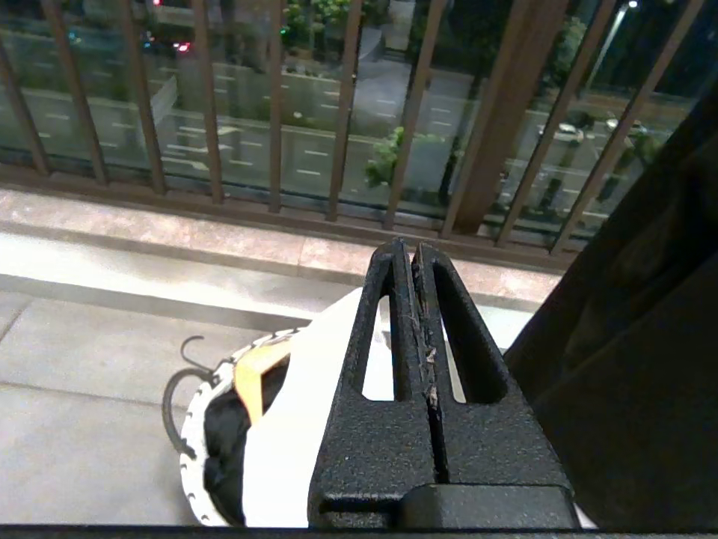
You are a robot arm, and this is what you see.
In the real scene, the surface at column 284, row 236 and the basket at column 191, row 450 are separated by 50.5 cm, point to point.
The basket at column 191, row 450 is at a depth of 70.6 cm.
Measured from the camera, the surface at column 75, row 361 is 111.4 cm away.
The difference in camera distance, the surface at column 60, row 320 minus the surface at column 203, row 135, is 21.3 cm.
